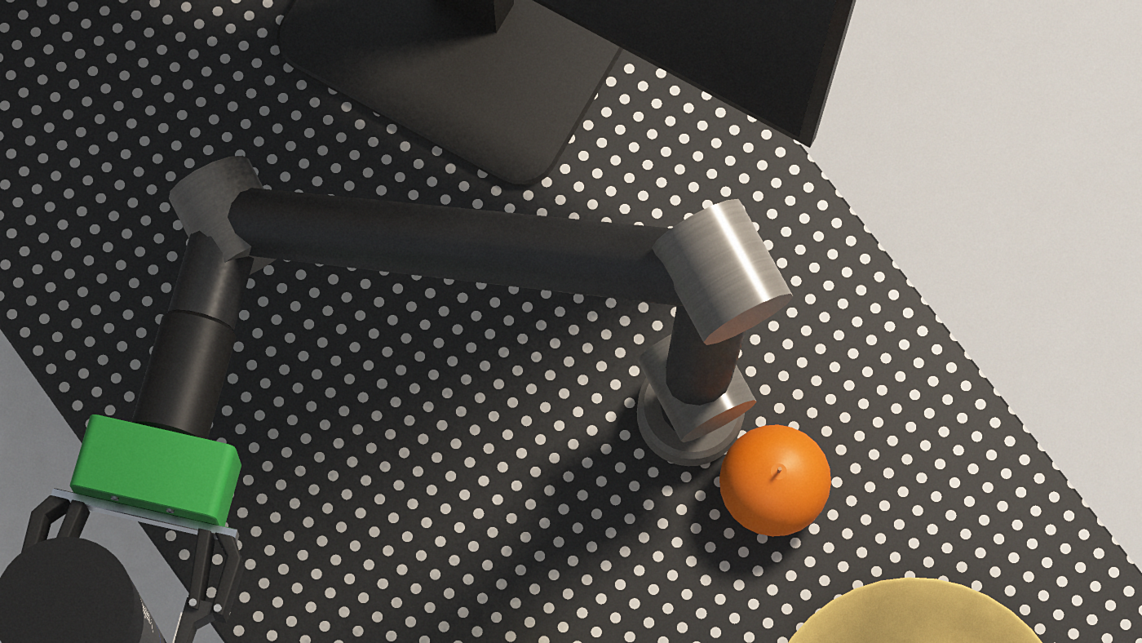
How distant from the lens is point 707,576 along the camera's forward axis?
6.069ft

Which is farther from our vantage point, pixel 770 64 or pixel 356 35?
pixel 356 35

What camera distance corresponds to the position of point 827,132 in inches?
103.38

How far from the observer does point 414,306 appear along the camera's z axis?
74.53 inches

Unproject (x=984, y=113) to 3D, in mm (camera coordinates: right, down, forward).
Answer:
(397, -200, 2630)

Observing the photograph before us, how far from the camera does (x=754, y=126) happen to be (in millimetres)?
1923

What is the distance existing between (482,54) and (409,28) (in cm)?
5.5

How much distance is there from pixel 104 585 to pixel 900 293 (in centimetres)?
65.7

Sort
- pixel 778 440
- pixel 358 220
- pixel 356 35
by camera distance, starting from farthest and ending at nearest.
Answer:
pixel 356 35 > pixel 778 440 > pixel 358 220

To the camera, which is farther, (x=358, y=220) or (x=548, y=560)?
(x=548, y=560)

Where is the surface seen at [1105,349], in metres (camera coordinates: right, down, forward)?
(0.504, 0.026, 2.577)

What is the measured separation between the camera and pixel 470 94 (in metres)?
1.92

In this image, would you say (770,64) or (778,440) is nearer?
(770,64)

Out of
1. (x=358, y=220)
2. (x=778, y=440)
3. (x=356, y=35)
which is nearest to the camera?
(x=358, y=220)

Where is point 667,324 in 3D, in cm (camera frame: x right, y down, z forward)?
(6.7, 0.2, 189.0)

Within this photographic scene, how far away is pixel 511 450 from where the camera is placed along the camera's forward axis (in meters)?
1.87

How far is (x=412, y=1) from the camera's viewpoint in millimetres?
1933

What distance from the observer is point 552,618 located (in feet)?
6.05

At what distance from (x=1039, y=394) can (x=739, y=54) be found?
38.91 inches

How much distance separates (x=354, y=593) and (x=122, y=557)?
73.6 cm

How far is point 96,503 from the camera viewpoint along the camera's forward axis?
1.64m

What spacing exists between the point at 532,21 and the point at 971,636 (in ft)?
1.72

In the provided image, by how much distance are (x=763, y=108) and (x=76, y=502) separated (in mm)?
494
